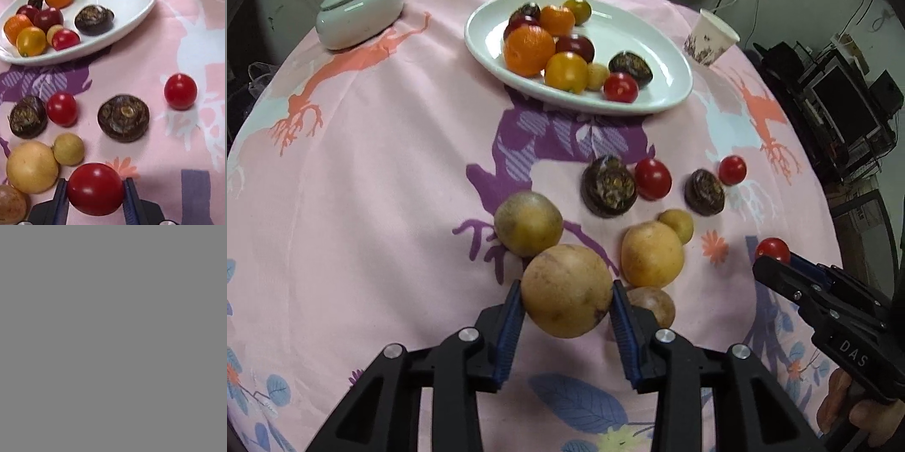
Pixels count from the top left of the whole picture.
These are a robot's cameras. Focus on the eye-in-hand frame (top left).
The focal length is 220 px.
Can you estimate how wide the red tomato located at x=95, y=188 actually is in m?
roughly 0.029 meters
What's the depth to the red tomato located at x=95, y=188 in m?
roughly 0.106 meters
